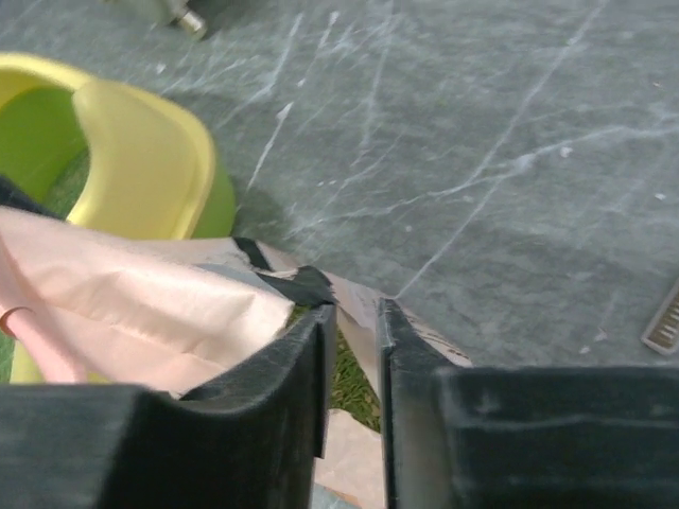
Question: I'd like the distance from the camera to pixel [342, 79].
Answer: 448 millimetres

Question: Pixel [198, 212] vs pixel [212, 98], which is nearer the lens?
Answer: Pixel [198, 212]

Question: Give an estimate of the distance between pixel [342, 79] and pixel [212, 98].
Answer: 143 millimetres

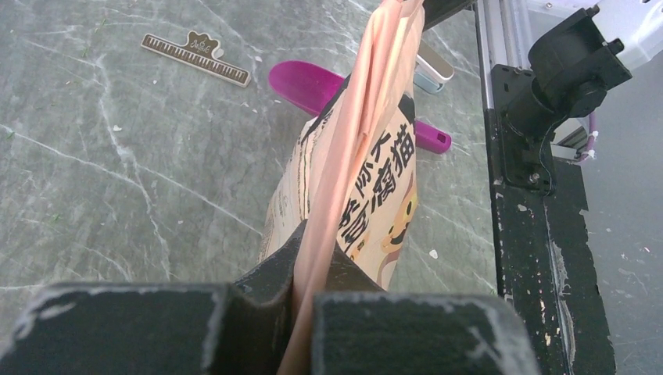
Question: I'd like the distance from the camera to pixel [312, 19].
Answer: 501 millimetres

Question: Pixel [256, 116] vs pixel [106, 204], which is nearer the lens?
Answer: Pixel [106, 204]

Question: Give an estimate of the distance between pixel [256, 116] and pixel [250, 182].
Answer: 91 millimetres

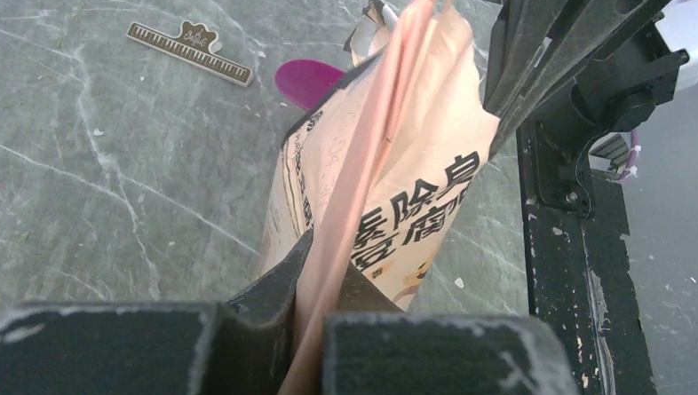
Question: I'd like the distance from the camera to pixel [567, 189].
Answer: 438 millimetres

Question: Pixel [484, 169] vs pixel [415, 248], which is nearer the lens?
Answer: Pixel [415, 248]

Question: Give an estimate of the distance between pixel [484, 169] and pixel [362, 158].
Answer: 368 millimetres

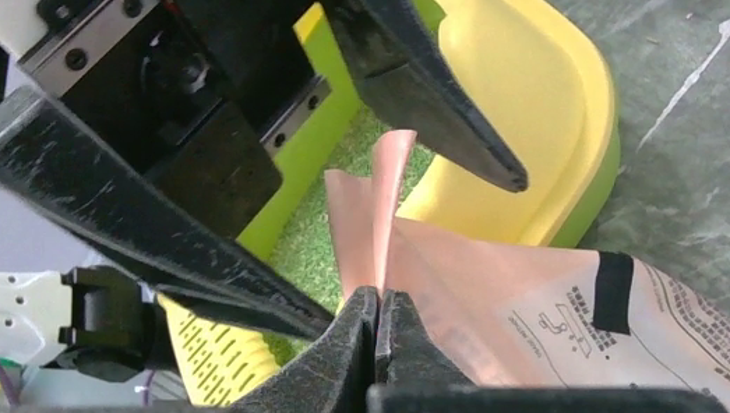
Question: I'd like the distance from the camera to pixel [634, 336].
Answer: 246 millimetres

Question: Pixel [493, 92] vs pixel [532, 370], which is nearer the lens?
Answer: Pixel [532, 370]

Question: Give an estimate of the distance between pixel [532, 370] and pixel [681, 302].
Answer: 97 millimetres

